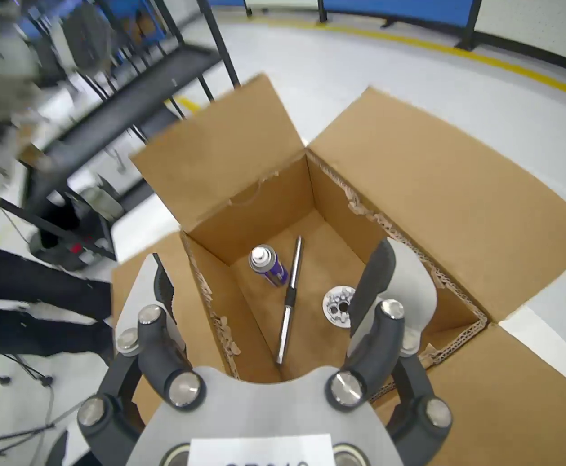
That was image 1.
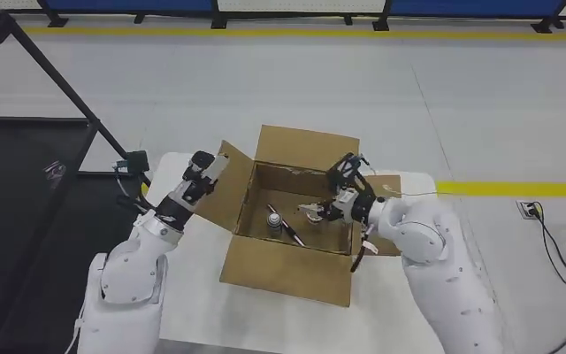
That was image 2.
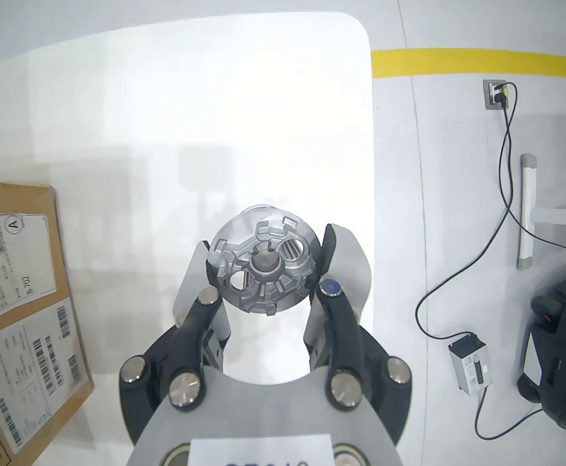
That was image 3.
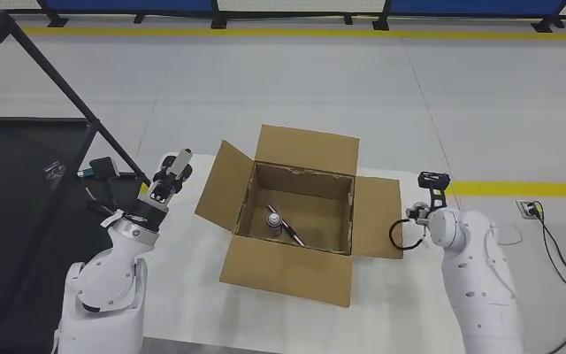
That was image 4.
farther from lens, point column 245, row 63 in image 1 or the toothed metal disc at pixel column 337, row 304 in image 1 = point column 245, row 63 in image 1
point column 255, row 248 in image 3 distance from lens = 4.2 in
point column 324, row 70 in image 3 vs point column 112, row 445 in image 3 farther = point column 112, row 445 in image 3
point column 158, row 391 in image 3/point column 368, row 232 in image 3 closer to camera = point column 158, row 391 in image 3
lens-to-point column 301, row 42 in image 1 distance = 82.8 in
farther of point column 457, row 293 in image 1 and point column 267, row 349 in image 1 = point column 267, row 349 in image 1
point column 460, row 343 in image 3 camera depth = 35.0 in
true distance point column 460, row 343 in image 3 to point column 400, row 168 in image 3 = 30.0 in
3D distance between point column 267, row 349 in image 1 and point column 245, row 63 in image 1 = 104.8 in
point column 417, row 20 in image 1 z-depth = 64.7 in
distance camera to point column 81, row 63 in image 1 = 6.3 in
